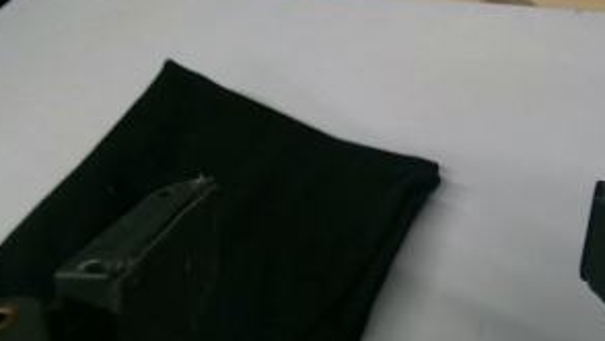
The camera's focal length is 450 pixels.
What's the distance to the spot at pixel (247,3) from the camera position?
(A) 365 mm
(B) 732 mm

A

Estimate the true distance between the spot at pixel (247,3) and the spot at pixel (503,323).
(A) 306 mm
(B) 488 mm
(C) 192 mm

A

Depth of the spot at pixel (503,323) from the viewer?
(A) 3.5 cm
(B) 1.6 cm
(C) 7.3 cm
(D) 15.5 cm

D

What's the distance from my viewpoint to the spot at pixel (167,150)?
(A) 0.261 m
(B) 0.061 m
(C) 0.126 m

A

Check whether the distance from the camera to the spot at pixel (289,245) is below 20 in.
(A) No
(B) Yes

B

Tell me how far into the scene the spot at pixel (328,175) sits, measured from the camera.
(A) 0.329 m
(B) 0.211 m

B

